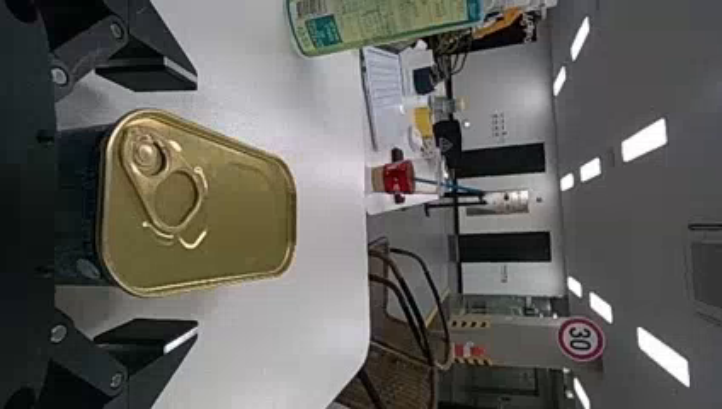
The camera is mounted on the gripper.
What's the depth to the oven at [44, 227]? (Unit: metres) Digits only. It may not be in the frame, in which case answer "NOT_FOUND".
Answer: NOT_FOUND
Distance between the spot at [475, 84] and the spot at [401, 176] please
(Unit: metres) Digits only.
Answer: 8.25
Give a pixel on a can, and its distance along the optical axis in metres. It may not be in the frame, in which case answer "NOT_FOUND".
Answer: [242, 205], 0.15 m
